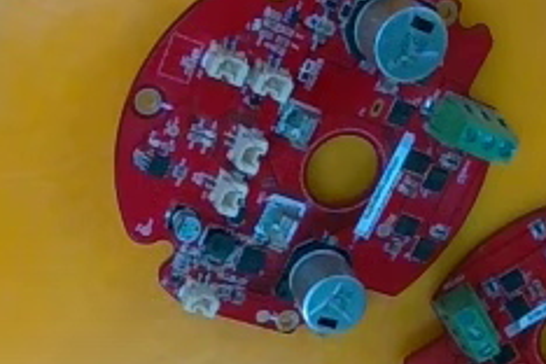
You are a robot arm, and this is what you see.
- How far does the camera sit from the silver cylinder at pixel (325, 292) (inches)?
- around 8.5 inches
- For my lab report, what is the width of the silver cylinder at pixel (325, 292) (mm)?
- around 15 millimetres
